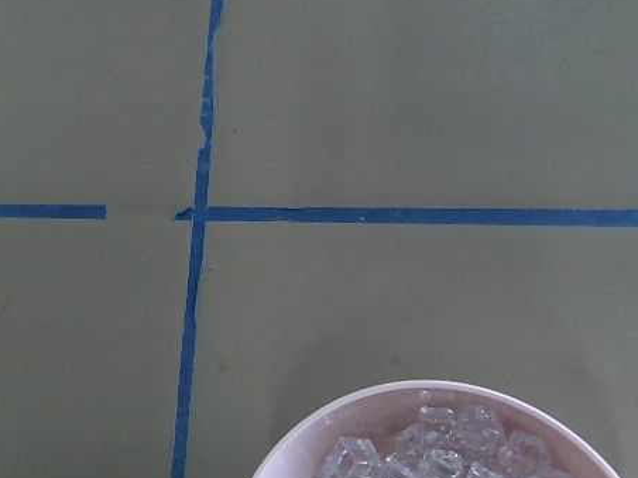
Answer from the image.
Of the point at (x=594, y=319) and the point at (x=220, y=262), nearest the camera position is the point at (x=594, y=319).
